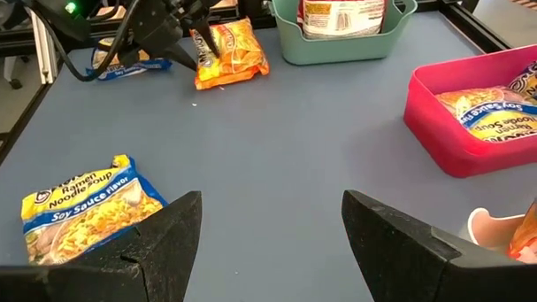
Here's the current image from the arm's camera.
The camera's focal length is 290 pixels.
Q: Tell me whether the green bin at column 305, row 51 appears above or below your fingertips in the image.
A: above
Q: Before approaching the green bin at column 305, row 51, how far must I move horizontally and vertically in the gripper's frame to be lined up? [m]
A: right: 0.07 m, up: 0.05 m
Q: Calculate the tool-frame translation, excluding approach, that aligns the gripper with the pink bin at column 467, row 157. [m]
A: right: 0.20 m, down: 0.04 m
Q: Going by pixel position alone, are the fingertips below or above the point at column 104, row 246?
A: above
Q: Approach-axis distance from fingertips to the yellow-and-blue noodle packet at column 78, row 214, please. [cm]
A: about 14 cm
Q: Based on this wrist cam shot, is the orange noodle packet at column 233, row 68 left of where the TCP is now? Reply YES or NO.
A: YES
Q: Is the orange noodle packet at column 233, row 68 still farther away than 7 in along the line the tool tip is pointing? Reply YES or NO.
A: YES
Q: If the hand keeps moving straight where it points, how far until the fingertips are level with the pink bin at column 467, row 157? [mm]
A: about 173 mm
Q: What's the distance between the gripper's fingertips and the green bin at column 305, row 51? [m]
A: about 0.39 m
